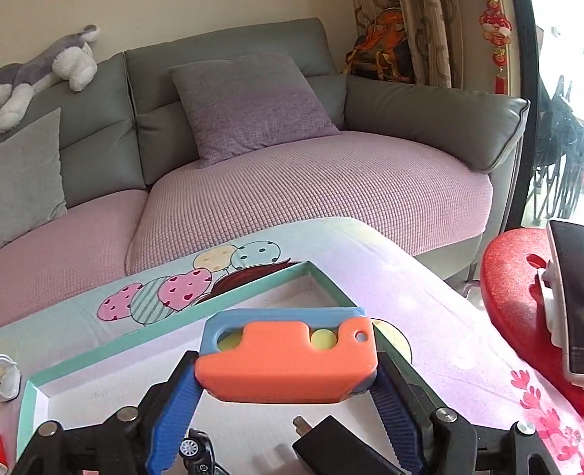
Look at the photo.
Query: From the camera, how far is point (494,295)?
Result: 23.5 cm
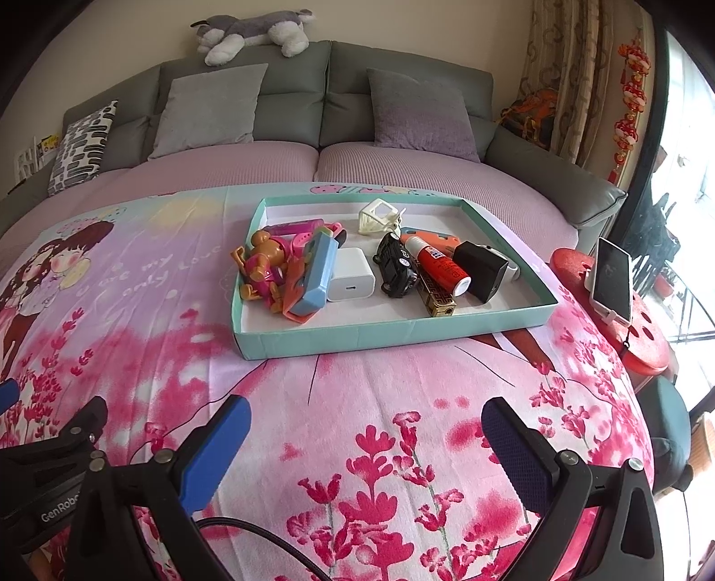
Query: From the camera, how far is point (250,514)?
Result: 10.1 cm
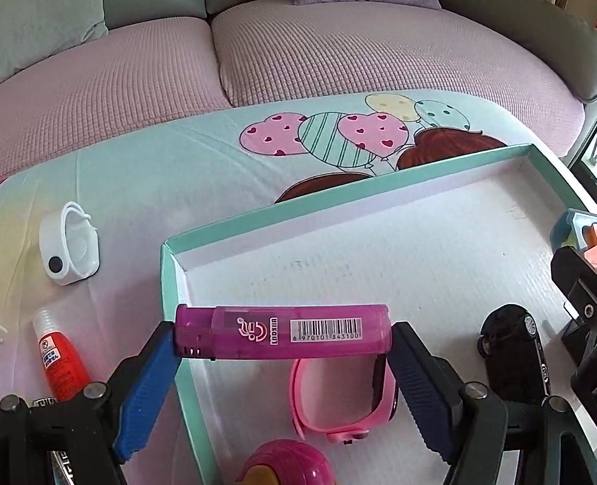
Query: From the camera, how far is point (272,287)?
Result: 17.4 cm
